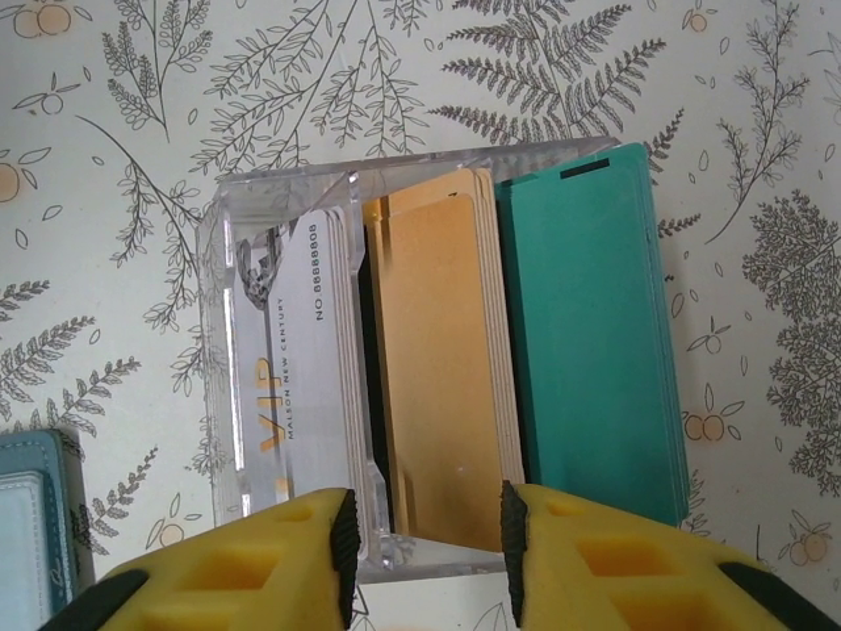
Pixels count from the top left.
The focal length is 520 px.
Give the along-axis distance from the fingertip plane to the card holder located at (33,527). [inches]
For the fingertips to be even with the card holder located at (33,527), the arm must advance 1.6 in.
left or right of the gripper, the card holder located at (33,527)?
Measured against the claw, the card holder located at (33,527) lies left.
